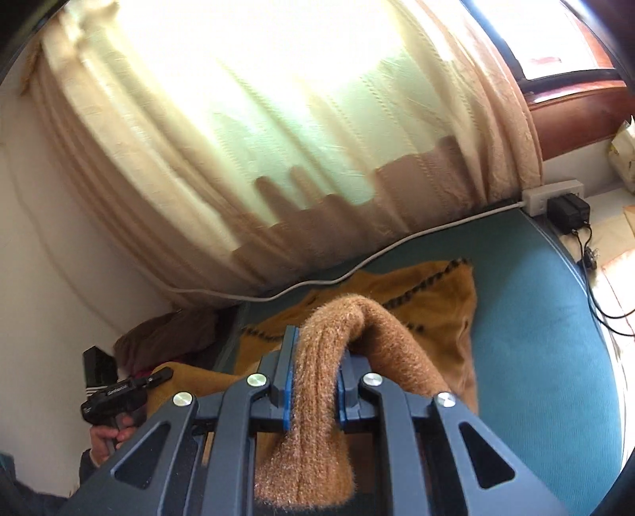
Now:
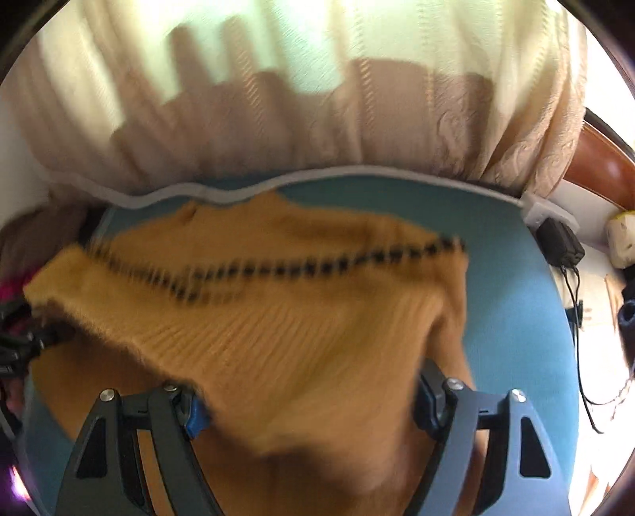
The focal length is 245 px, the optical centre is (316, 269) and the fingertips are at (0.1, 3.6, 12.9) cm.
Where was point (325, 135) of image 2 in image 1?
[380, 223]
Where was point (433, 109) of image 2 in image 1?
[433, 177]
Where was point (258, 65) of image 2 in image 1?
[323, 194]
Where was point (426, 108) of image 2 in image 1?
[428, 179]
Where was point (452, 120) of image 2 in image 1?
[447, 177]
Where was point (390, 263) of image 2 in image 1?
[428, 286]
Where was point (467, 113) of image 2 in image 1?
[453, 167]
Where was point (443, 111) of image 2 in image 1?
[439, 174]
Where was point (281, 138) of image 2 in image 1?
[354, 232]
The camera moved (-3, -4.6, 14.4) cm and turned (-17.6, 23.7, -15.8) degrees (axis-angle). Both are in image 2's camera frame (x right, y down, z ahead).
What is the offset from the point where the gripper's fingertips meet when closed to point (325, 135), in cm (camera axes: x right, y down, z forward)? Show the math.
Match in image 1: (380, 223)
Lens distortion: too large to triangulate
Depth ≈ 23.6 cm
Right of the camera ≈ 1.0 cm
Down from the camera ≈ -14.3 cm
From the fingertips = (right, down, depth) - fingertips = (1.0, -14.3, 23.6) - (0.1, 3.6, 12.9) = (0.9, -17.9, 10.7) cm
Between the fingers? no
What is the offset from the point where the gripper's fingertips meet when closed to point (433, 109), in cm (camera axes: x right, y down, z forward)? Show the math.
Match in image 1: (433, 177)
Lens distortion: too large to triangulate
Depth ≈ 19.2 cm
Right of the camera ≈ 12.2 cm
Down from the camera ≈ -16.5 cm
From the fingertips = (right, down, depth) - fingertips = (12.2, -16.5, 19.2) - (0.1, 3.6, 12.9) = (12.1, -20.1, 6.3) cm
Between the fingers? no
